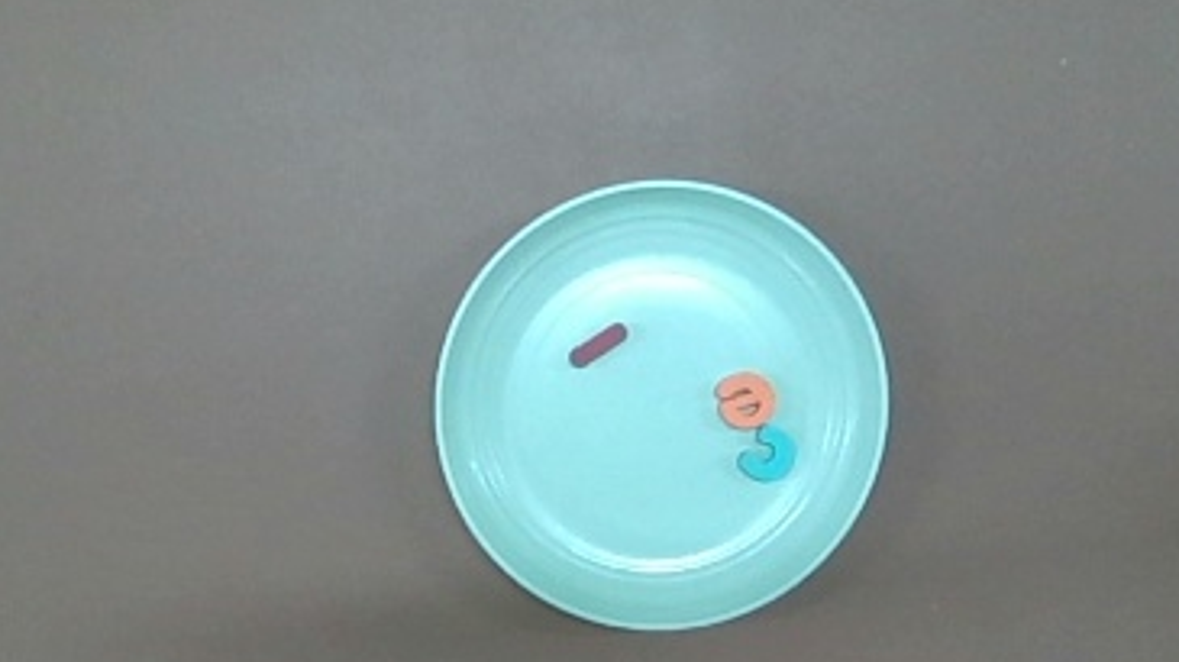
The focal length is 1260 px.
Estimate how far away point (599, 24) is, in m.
0.55
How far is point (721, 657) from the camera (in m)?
0.59
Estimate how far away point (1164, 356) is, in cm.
56.1
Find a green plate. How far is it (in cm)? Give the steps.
Location: (602, 479)
Edges: (437, 405), (886, 405)
Span in the image = 886 - 437 = 449 px
Physical span ≈ 19.6 cm
Distance from the camera = focal length · physical span / span in the image = 1260 · 19.6 / 449 = 55.0 cm
